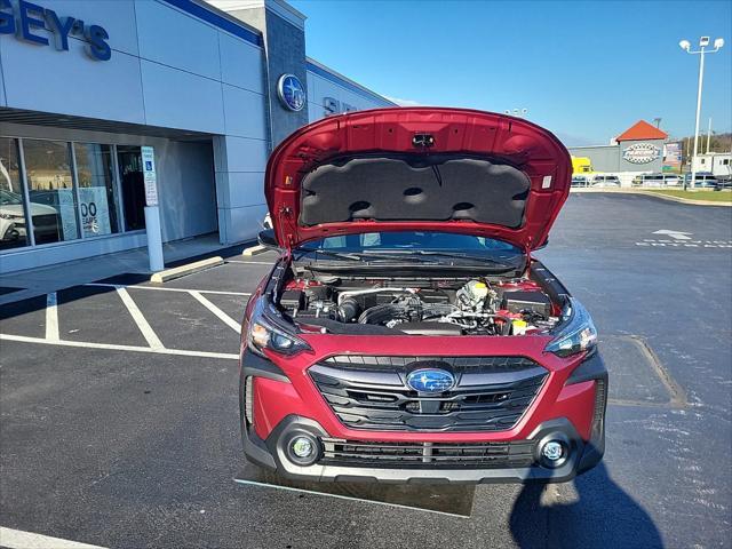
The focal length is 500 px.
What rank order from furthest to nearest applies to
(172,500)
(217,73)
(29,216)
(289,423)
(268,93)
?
(268,93), (217,73), (29,216), (172,500), (289,423)

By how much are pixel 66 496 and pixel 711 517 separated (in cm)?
349

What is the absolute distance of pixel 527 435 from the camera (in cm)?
224

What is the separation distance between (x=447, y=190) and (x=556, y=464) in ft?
6.10

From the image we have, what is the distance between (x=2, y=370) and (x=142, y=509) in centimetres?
298

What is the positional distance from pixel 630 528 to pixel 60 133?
11755 mm

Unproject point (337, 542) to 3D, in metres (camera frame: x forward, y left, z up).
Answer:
(2.46, 0.14, -1.32)

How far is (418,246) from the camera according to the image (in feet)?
12.4

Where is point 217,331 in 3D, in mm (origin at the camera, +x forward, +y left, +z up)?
(5867, 1736, -663)

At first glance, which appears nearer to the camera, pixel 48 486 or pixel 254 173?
pixel 48 486

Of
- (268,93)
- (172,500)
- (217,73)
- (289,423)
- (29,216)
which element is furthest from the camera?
(268,93)

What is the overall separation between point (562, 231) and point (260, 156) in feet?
32.0

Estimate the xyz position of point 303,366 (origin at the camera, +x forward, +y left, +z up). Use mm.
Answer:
(2289, 285, -421)

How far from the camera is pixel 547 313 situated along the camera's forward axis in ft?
9.71

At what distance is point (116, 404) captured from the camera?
3941 millimetres

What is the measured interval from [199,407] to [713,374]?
14.7 ft

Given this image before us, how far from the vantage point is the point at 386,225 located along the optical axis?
3.55 metres

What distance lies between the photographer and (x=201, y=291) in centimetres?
801

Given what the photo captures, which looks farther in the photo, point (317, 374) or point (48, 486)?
point (48, 486)

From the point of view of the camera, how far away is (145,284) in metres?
8.52

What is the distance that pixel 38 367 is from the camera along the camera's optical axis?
4727 mm

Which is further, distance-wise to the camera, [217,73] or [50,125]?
[217,73]

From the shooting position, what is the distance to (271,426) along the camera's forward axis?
7.64 feet
